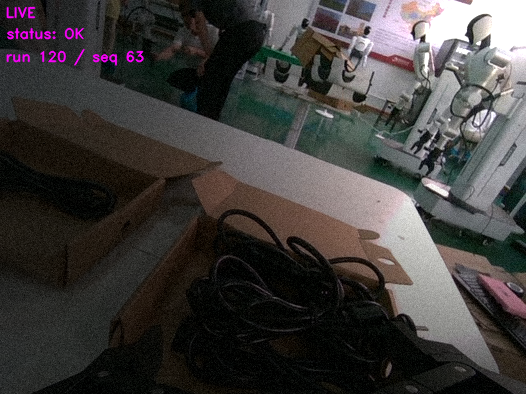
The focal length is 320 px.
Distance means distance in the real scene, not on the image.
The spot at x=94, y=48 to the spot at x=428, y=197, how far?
That's roughly 2.43 metres.
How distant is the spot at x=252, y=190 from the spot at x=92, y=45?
Estimated: 2.05 metres.
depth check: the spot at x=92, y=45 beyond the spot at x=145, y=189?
yes
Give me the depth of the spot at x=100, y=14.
The depth is 1.99 metres.
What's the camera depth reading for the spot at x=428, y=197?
Roughly 2.21 metres.
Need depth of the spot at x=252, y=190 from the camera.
About 0.57 metres from the camera.
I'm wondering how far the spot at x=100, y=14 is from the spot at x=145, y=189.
That's roughly 2.15 metres.
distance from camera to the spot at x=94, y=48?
I'd estimate 2.05 metres.
